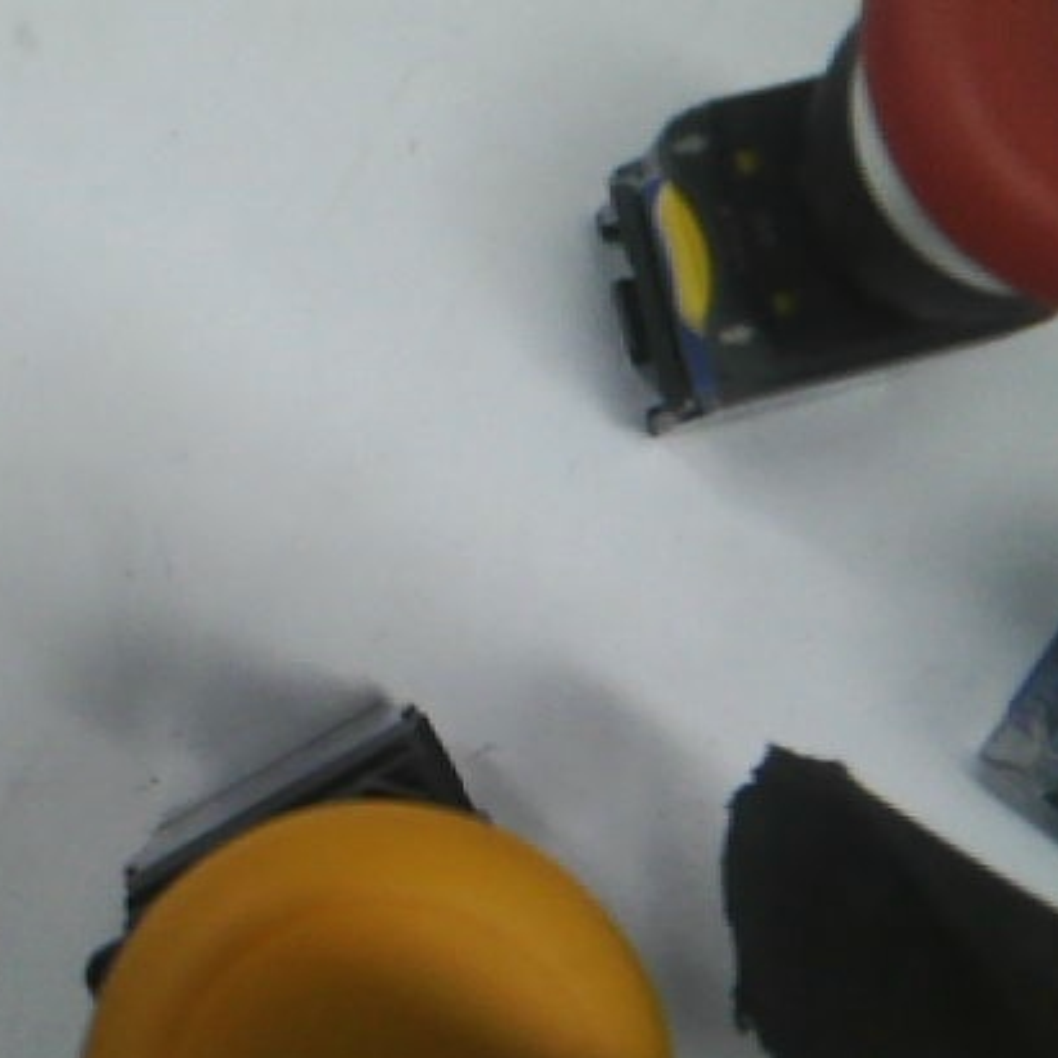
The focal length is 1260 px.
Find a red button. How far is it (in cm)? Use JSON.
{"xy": [1010, 142], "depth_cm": 8.3}
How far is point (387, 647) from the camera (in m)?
0.154
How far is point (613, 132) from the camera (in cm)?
15.8
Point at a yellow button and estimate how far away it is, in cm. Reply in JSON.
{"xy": [379, 1033], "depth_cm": 7.7}
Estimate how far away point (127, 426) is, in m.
0.153
